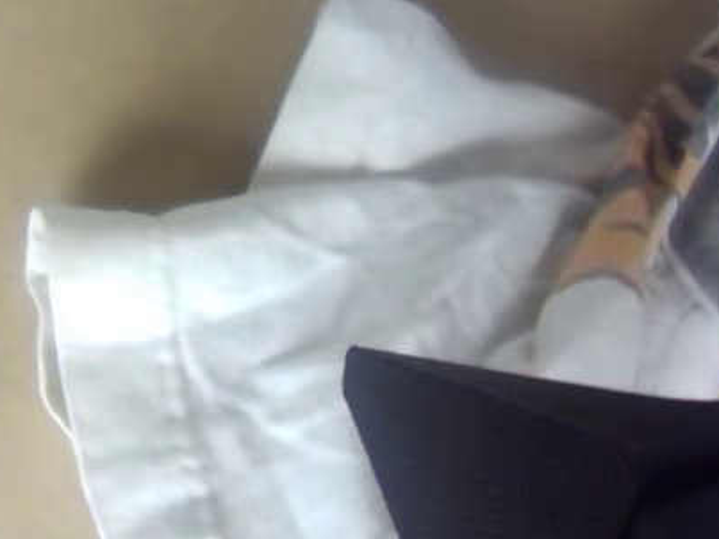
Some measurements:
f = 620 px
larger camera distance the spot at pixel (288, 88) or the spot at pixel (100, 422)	spot at pixel (288, 88)
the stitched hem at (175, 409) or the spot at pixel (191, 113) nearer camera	stitched hem at (175, 409)
